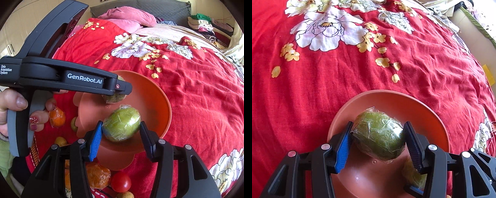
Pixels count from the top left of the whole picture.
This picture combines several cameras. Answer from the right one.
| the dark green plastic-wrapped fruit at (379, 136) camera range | 3.6 inches |
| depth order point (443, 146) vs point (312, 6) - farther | point (312, 6) |
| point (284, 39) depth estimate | 5.5 inches |
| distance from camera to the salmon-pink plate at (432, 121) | 5.8 inches |
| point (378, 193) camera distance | 3.9 inches |
